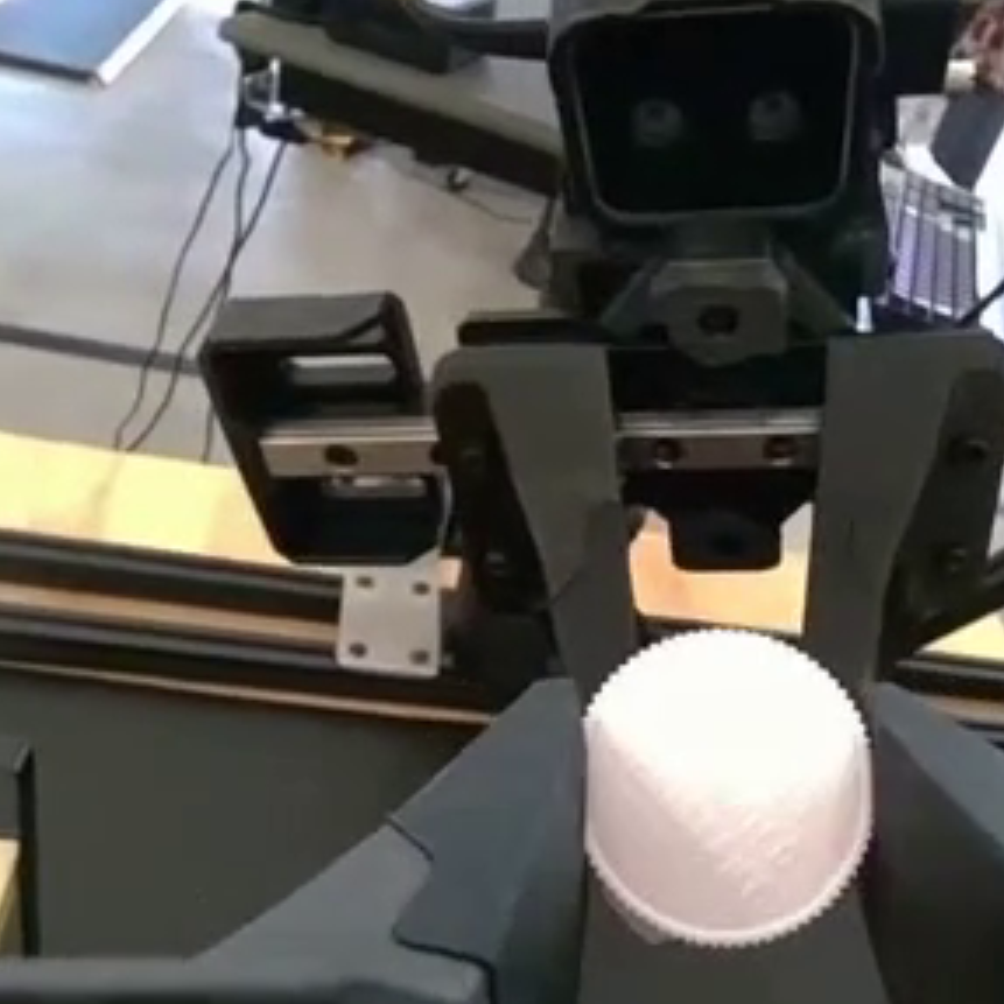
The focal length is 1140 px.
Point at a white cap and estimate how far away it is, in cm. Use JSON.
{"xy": [729, 771], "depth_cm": 9.4}
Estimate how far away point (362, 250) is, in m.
2.873
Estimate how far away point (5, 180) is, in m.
2.677
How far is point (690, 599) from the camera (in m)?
0.656
